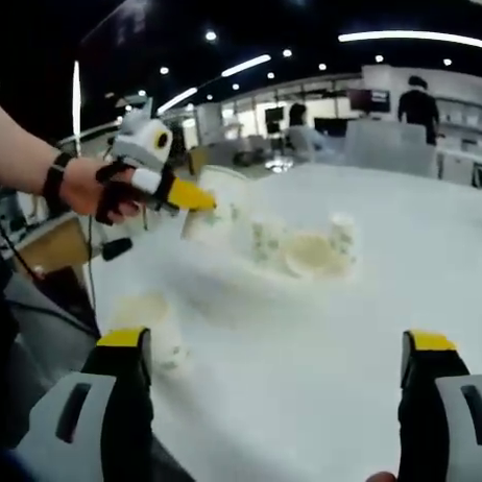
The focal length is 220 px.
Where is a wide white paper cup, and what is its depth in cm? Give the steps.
Position in the image: (208, 226)
Edges: (208, 244), (232, 170)
Apparent size = sqrt((232 - 208)^2 + (244 - 170)^2) = 78 px
Actual size: about 8.0 cm
Distance from the camera = focal length * actual size / apparent size = 220 * 8.0 / 78 = 22.6 cm
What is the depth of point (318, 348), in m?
0.22
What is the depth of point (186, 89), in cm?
430.2
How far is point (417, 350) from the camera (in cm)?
7.2
